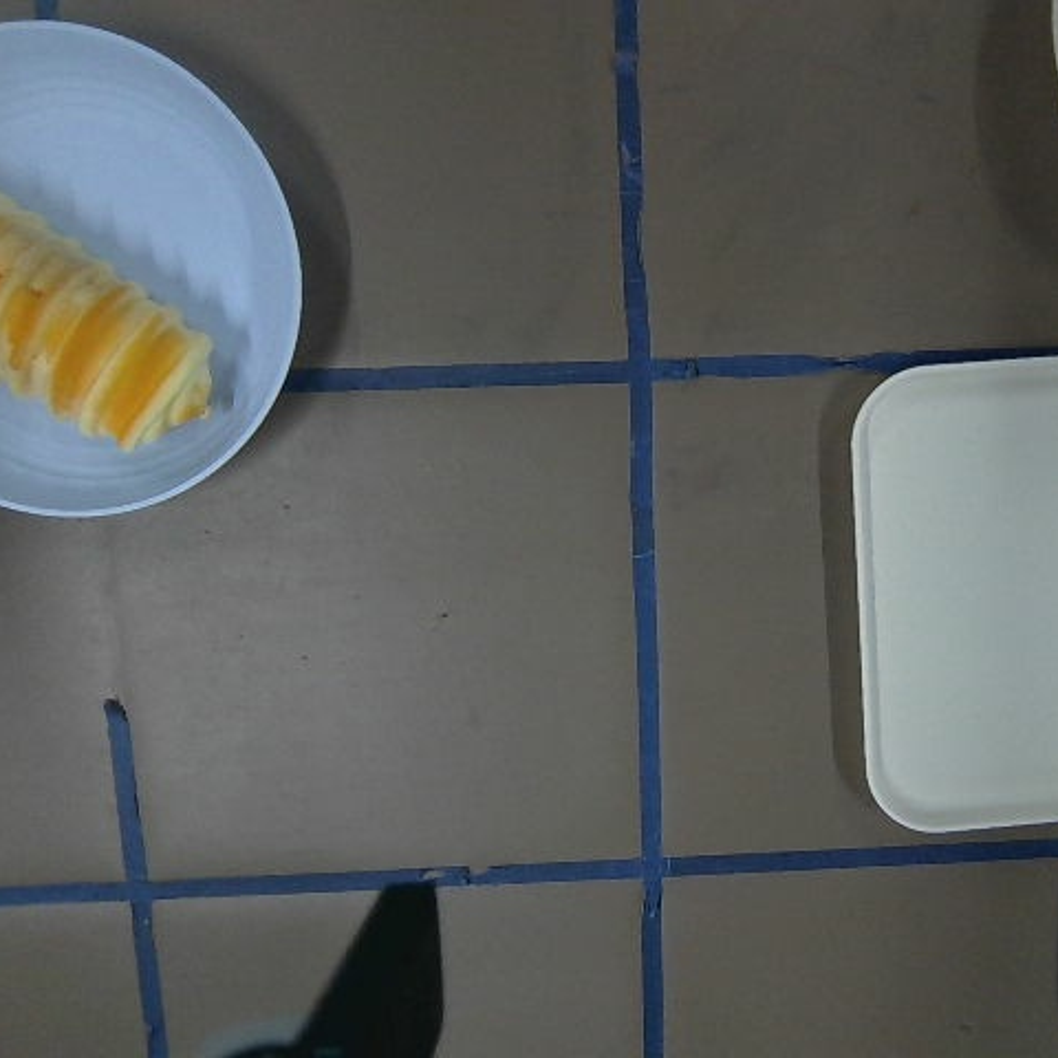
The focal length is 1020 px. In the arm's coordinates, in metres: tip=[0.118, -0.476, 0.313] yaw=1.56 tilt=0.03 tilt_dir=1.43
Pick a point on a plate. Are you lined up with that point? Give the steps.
Plate: at (87, 126)
Spot straight below the gripper: (673, 588)
Gap right in the image ≈ -0.247 m
Gap up in the image ≈ 0.205 m
Image right, in the arm's axes = (cos(yaw), sin(yaw)) = (cos(1.56), sin(1.56)) = (0.011, 1.000)
Image up, in the arm's axes = (-sin(yaw), cos(yaw)) = (-1.000, 0.011)
Move = gap right × image right + gap up × image up = -0.247 × (0.011, 1.000) + 0.205 × (-1.000, 0.011) = (-0.208, -0.245) m
New position = tip + move = (0.118, -0.476) + (-0.208, -0.245) = (-0.090, -0.721) m
Length of the move = √((-0.208)² + (-0.245)²) = 0.321 m
Lined up (within 0.02 m)? 0.321 ≥ 0.02, so no
